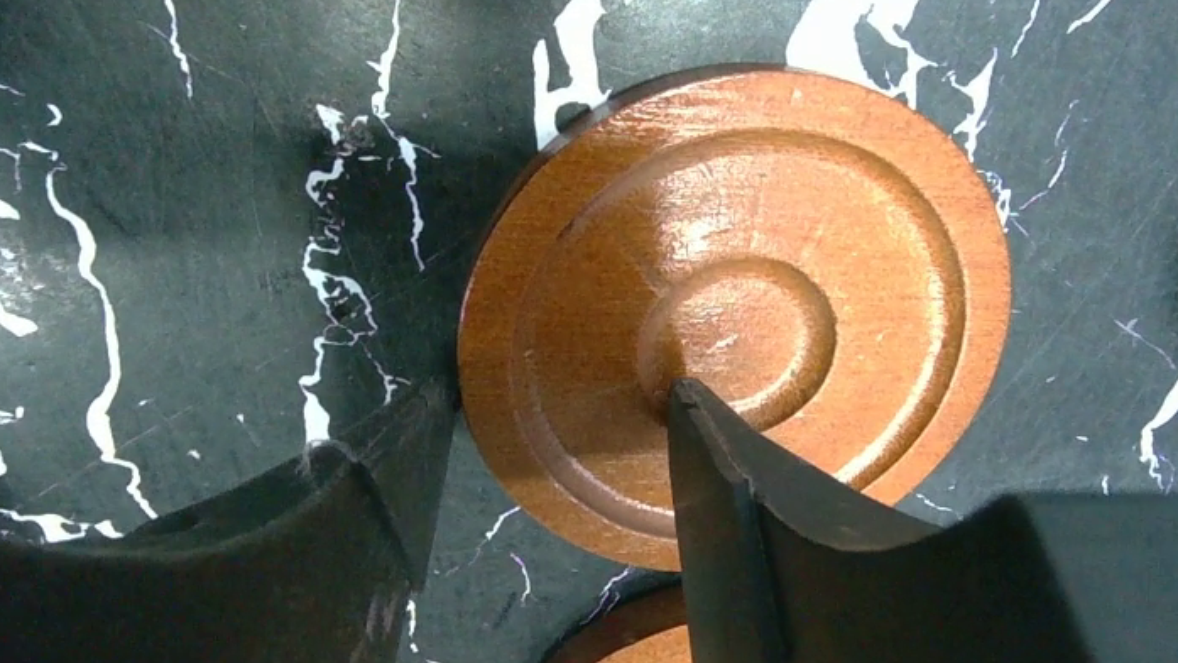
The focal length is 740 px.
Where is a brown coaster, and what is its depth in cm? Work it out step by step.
Pixel: (747, 239)
Edge pixels: (461, 387), (996, 223)
Size in pixels = √((996 − 461)² + (387 − 223)²) = 560 px
True size ≈ 10.5 cm
Depth = focal length × true size ÷ size in pixels = 740 × 10.5 ÷ 560 = 13.9 cm
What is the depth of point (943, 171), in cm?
13.1
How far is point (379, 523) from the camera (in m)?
0.096
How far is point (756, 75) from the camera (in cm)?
12.1
